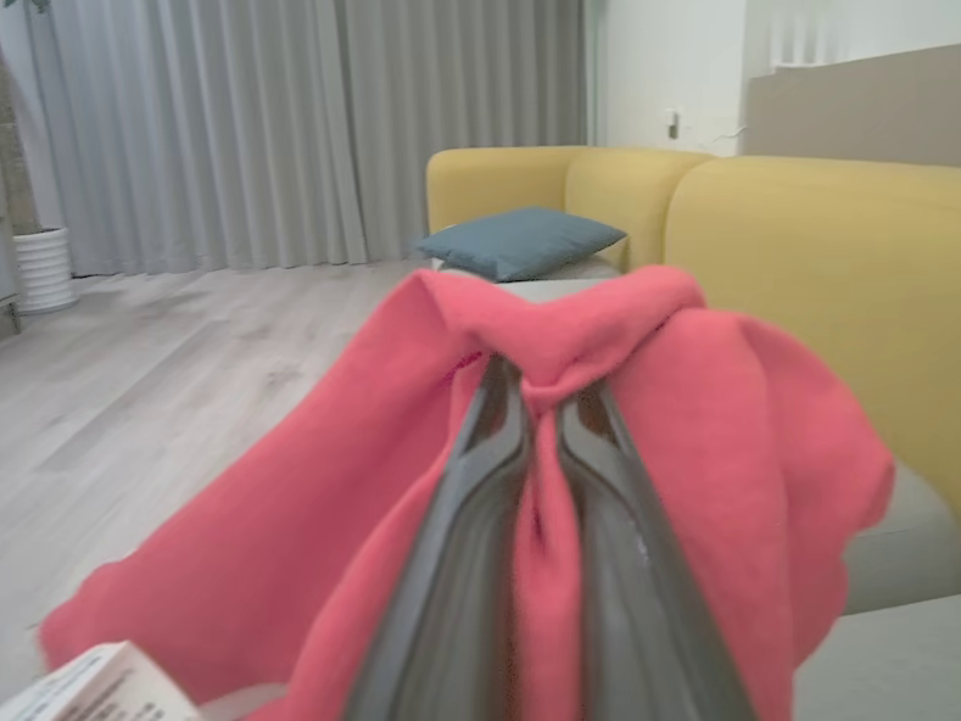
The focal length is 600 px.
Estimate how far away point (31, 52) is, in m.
3.049
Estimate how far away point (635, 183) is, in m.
1.819
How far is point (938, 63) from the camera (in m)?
1.078
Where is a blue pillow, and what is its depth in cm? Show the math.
Location: (521, 239)
Opposite edges: (441, 261), (613, 227)
Apparent size = √((613 − 441)² + (261 − 227)²) = 175 px
Physical size ≈ 52.8 cm
Depth = focal length × physical size ÷ apparent size = 600 × 52.8 ÷ 175 = 181.0 cm
